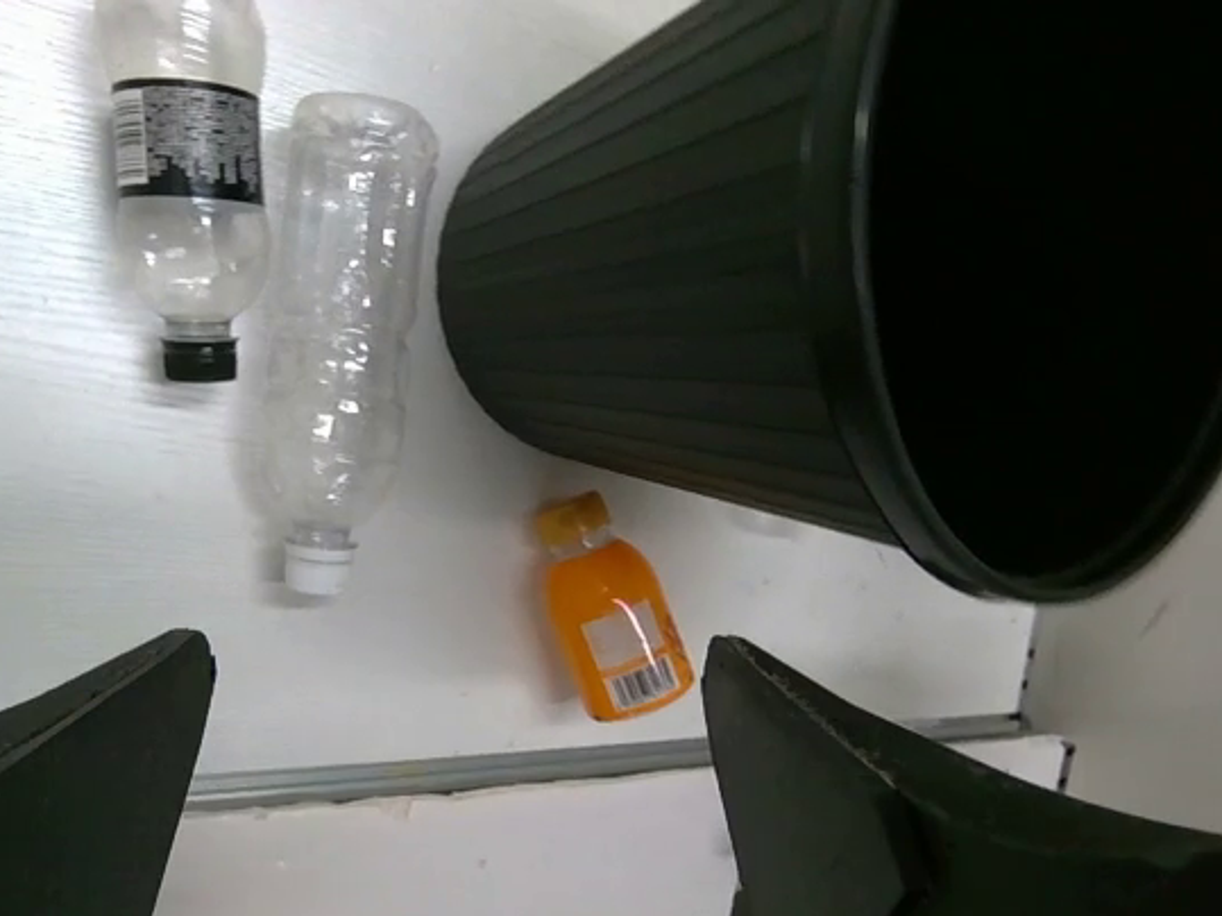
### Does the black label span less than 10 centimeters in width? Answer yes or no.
Yes

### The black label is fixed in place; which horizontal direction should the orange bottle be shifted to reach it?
Left

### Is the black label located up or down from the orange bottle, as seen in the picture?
Up

